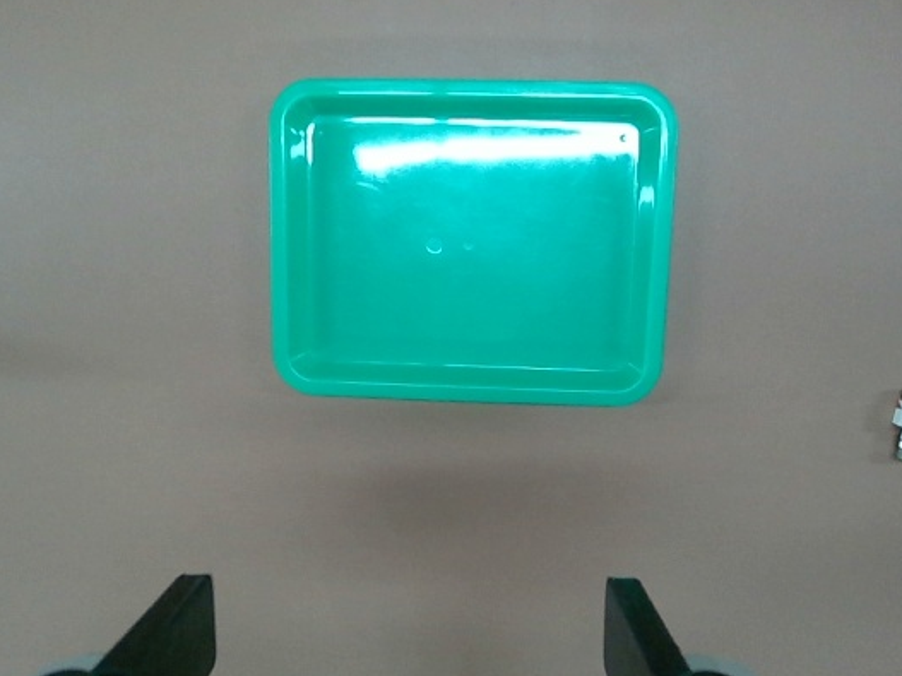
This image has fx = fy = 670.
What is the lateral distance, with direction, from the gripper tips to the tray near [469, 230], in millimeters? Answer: Something like 23 millimeters right.
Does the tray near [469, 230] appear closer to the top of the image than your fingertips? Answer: Yes.
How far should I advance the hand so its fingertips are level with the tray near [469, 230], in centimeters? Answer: Close to 42.5 centimeters.
